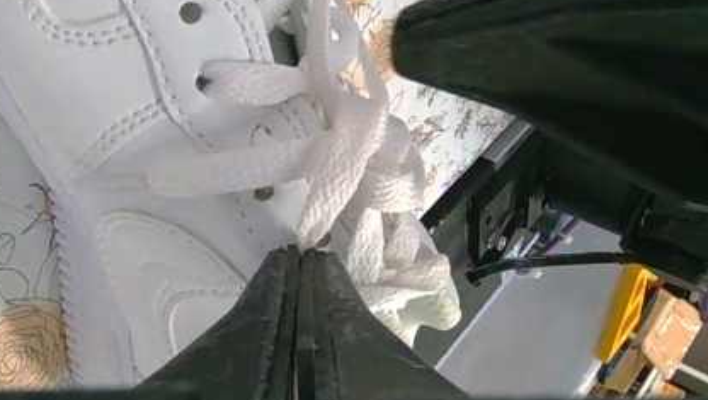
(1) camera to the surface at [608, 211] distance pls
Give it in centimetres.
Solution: 47.6 centimetres
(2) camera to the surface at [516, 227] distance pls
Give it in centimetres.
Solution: 49.7 centimetres
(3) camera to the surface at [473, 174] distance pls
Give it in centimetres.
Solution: 43.9 centimetres
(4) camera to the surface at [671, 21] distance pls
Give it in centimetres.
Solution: 14.1 centimetres
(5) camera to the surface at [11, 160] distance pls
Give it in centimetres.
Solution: 19.4 centimetres
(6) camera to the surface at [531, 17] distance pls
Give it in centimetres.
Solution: 14.5 centimetres
